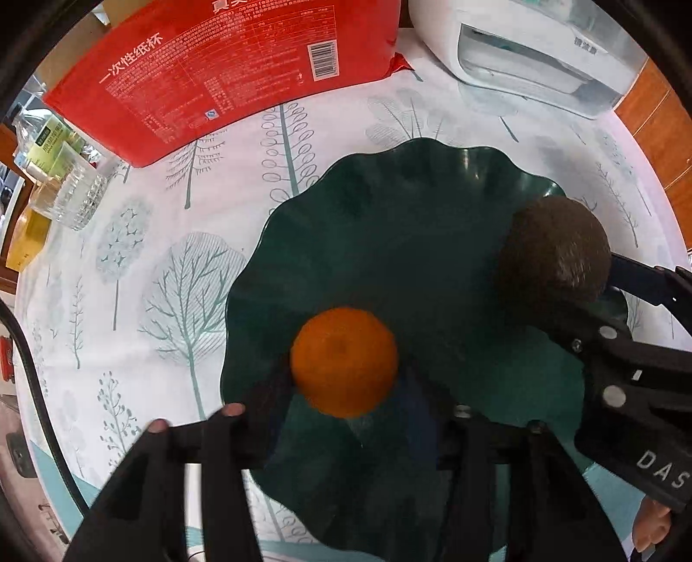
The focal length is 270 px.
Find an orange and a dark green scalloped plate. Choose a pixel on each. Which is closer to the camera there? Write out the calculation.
Orange: pixel (344, 358), depth ≈ 9.6 cm
Dark green scalloped plate: pixel (400, 233), depth ≈ 13.7 cm
Compare the depths: 9.6 < 13.7
Closer to the camera: orange
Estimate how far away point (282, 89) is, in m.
0.166
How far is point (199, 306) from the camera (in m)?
0.149
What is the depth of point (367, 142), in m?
0.166
